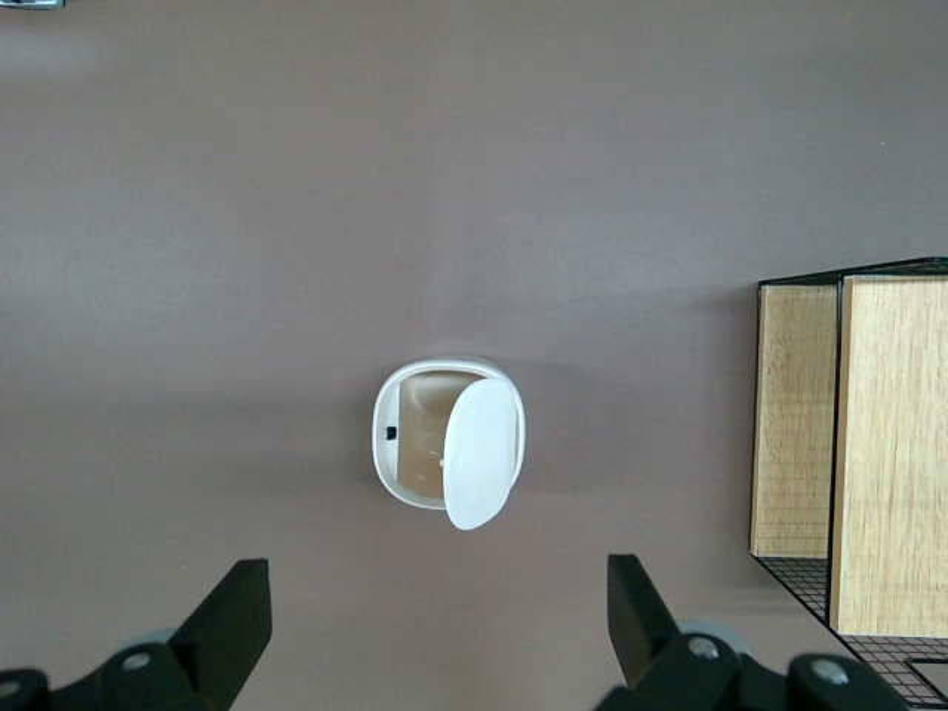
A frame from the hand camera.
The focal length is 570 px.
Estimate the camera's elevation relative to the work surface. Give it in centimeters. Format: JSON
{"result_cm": 62.2}
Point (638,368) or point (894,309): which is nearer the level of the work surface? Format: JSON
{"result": "point (638,368)"}
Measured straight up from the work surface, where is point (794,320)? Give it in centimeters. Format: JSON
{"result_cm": 1.8}
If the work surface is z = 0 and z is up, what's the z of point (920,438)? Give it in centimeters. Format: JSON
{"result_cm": 16.7}
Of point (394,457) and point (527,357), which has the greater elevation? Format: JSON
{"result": "point (394,457)"}
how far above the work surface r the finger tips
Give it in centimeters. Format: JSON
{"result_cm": 47.1}
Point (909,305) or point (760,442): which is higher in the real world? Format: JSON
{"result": "point (909,305)"}
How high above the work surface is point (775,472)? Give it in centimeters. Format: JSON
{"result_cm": 1.9}
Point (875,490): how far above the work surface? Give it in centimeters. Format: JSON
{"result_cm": 16.7}
